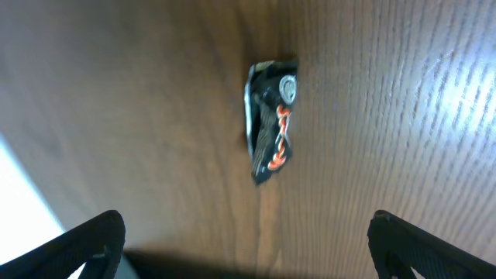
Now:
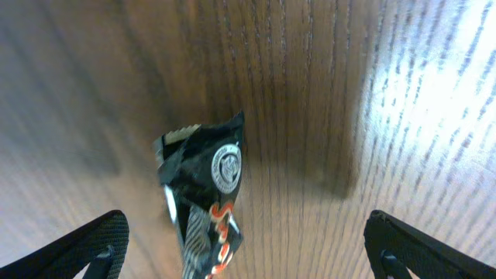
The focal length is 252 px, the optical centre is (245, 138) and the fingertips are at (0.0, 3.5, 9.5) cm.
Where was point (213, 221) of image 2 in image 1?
[278, 117]
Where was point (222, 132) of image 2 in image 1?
[286, 70]
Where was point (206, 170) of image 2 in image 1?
[276, 86]
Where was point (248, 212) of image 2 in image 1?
[297, 136]
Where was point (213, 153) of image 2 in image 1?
[280, 78]
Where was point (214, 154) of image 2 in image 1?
[281, 79]
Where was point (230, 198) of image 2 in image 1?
[289, 107]
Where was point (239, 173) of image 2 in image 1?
[295, 94]
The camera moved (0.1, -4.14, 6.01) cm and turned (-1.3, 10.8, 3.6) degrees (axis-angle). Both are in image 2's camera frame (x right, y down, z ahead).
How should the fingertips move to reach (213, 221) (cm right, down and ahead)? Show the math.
Match in image 1: (278, 117)
Lens distortion: small
Corrected for the turn = (278, 117) rotated by (1.3, -10.8, -3.6) degrees = (229, 111)
Shift in y = 111 - 221 = -110 px
Pixels from centre = 111 - 138 = -27 px
Depth = (focal length * move down - pixels from centre * move ahead) / shift = (252 * (-4.14) - (-27) * 6.01) / (-110) = (-1043.28 - (-162.27)) / (-110) = -881.01 / (-110) = 8.0 cm
Right of the camera = (x - centre x) * depth / focal length = (213 - 245) * 8.0 / 252 = -1.0 cm
Down from the camera = (y - centre y) * depth / focal length = (221 - 138) * 8.0 / 252 = 2.6 cm
From the fingertips = (right, down, depth) - fingertips = (-1.0, 2.6, 8.0) - (0.0, 3.5, 9.5) = (-1.0, -0.9, -1.5) cm
If I closed now, would that point be between the fingertips? maybe
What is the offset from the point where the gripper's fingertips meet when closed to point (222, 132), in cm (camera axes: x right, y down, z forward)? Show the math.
Match in image 1: (286, 70)
Lens distortion: small
Corrected for the turn = (286, 70) rotated by (1.3, -10.8, -3.6) degrees = (234, 64)
Shift in y = 64 - 132 = -68 px
Pixels from centre = 64 - 138 = -74 px
Depth = (focal length * move down - pixels from centre * move ahead) / shift = (252 * (-4.14) - (-74) * 6.01) / (-68) = (-1043.28 - (-444.74)) / (-68) = -598.54 / (-68) = 8.8 cm
Right of the camera = (x - centre x) * depth / focal length = (222 - 245) * 8.8 / 252 = -0.8 cm
Down from the camera = (y - centre y) * depth / focal length = (132 - 138) * 8.8 / 252 = -0.2 cm
From the fingertips = (right, down, depth) - fingertips = (-0.8, -0.2, 8.8) - (0.0, 3.5, 9.5) = (-0.8, -3.7, -0.7) cm
If I closed now, would that point be between the fingertips? no
